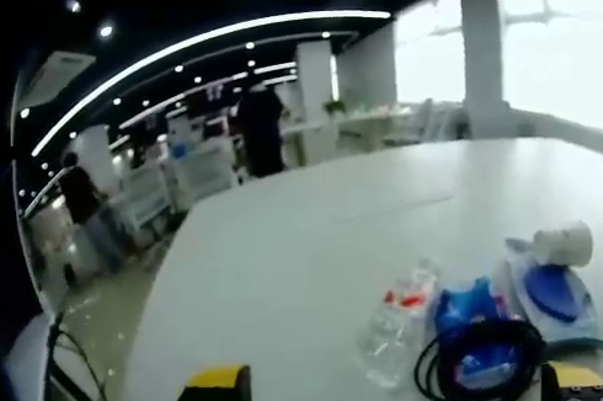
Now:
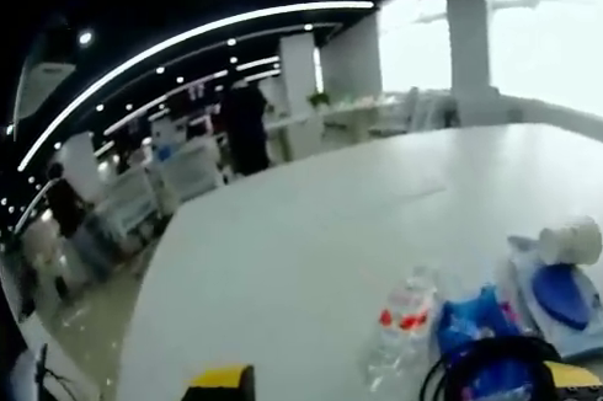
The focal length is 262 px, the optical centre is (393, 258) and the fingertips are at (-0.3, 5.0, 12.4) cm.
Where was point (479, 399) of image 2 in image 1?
[469, 374]
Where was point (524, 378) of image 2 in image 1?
[511, 357]
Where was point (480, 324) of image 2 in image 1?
[474, 311]
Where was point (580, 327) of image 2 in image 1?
[568, 320]
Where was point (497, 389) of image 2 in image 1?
[486, 365]
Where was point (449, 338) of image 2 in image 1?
[445, 322]
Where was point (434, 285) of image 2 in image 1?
[435, 275]
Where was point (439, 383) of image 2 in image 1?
[433, 360]
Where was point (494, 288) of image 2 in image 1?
[488, 281]
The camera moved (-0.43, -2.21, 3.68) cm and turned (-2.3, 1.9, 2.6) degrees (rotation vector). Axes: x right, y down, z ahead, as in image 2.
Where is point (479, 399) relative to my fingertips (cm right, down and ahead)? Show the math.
In image 1: (469, 374)
Lens distortion: too large to triangulate
Depth by eye ≈ 18.7 cm
Right of the camera ≈ 7.2 cm
Down from the camera ≈ 11.8 cm
From the fingertips = (right, down, depth) − fingertips = (7.2, 11.8, 18.7) − (-0.3, 5.0, 12.4) = (7.5, 6.8, 6.3) cm
Between the fingers? no
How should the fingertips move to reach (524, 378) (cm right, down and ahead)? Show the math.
In image 1: (511, 357)
Lens distortion: too large to triangulate
Depth by eye ≈ 18.2 cm
Right of the camera ≈ 11.0 cm
Down from the camera ≈ 10.0 cm
From the fingertips = (right, down, depth) − fingertips = (11.0, 10.0, 18.2) − (-0.3, 5.0, 12.4) = (11.3, 5.0, 5.8) cm
Between the fingers? no
